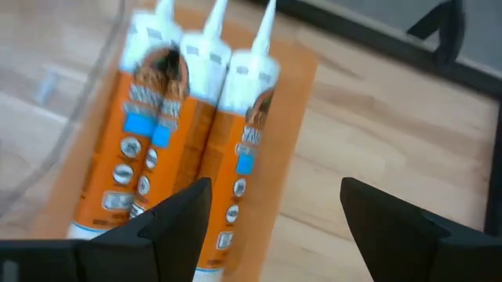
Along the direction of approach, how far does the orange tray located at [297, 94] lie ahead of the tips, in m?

around 0.179 m

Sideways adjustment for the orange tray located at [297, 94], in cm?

4.0 cm to the right

